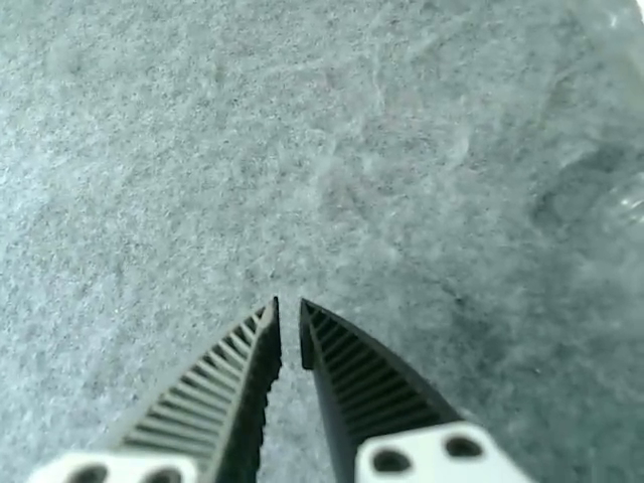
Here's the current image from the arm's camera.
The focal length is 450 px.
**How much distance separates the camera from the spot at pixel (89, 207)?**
Approx. 202mm.

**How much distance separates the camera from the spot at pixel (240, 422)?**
Approx. 87mm.

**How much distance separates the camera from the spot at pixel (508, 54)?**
Approx. 164mm.

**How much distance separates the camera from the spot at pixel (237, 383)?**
Approx. 94mm.

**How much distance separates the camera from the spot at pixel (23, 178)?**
Approx. 221mm.

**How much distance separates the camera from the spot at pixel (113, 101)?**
Approx. 218mm.

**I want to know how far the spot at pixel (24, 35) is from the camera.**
Approx. 258mm.

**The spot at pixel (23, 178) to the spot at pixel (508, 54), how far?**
Approx. 222mm.

